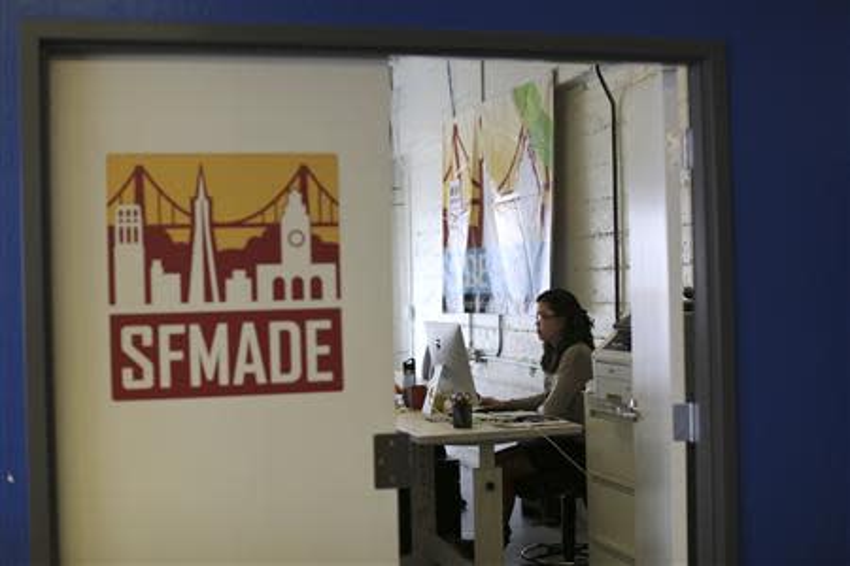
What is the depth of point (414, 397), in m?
4.734
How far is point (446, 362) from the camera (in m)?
4.494
